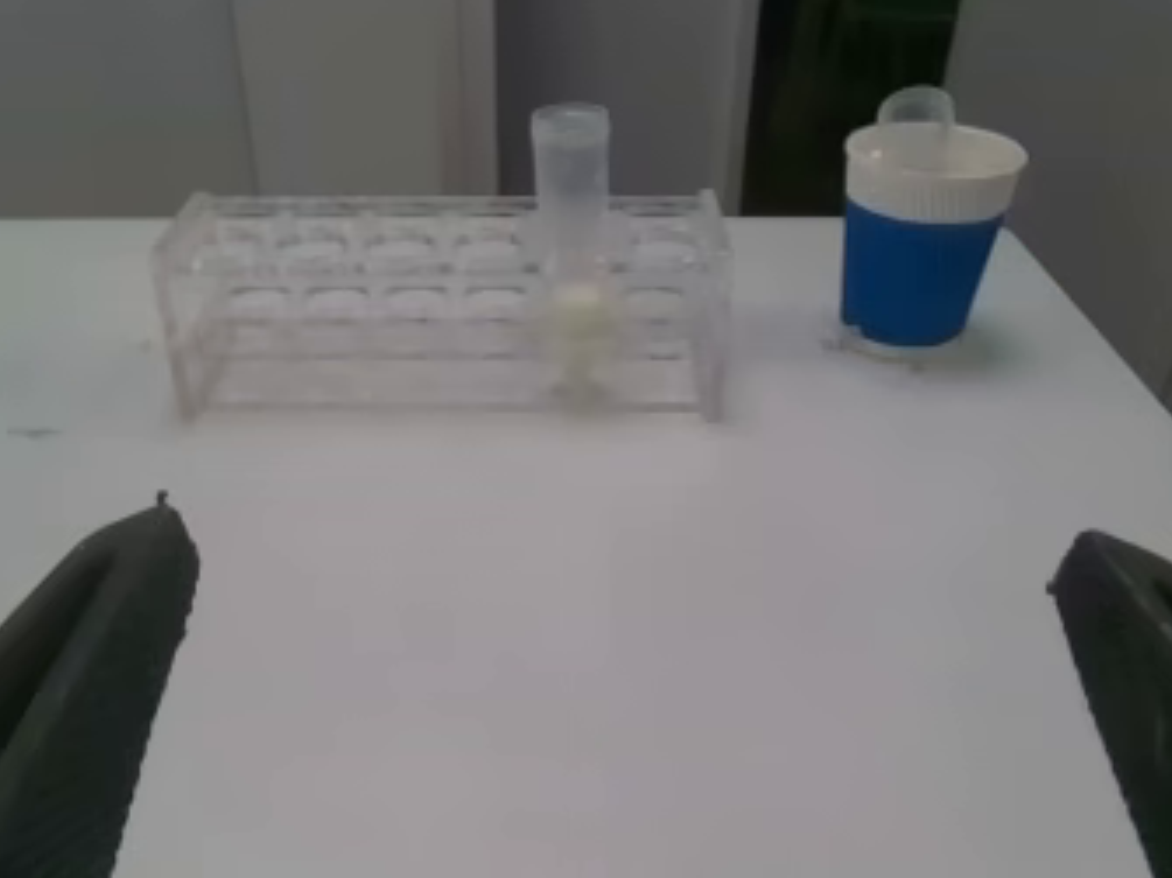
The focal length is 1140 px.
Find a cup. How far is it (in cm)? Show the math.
Pixel: (932, 176)
Endpoints: (846, 196), (991, 250)
Apparent span = sqrt((991 - 846)^2 + (250 - 196)^2) = 155 px
True span ≈ 6.8 cm
Depth = focal length * true span / apparent span = 1140 * 6.8 / 155 = 50.0 cm
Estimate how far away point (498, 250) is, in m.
0.518
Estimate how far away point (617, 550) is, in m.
0.419
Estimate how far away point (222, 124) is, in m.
1.349
